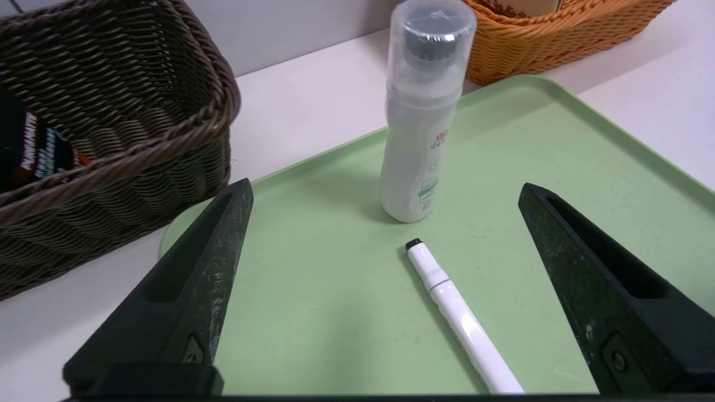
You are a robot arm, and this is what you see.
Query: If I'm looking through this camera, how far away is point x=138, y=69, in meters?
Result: Point x=138, y=69 sits about 0.327 m away.
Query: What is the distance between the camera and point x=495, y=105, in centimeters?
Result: 34.9 cm, roughly.
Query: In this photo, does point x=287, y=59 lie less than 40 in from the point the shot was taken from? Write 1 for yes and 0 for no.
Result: 1
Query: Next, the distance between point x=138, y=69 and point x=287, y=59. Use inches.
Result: About 6.2 in.
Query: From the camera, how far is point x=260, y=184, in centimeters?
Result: Somewhere near 29.3 cm.
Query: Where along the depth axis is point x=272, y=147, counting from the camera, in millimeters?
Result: It's roughly 336 mm from the lens.
